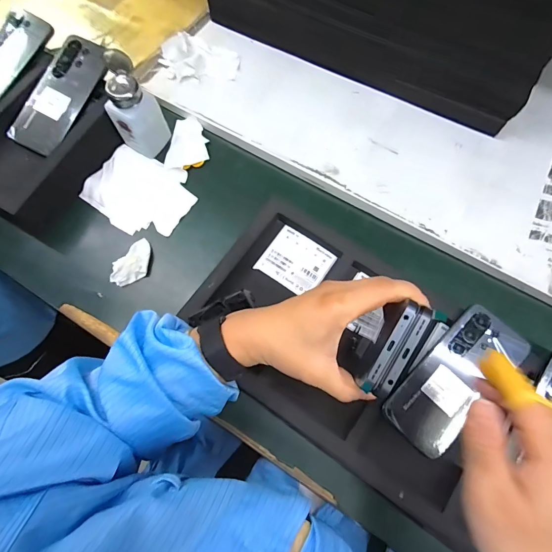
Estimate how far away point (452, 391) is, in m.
0.380
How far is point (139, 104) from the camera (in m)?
0.428
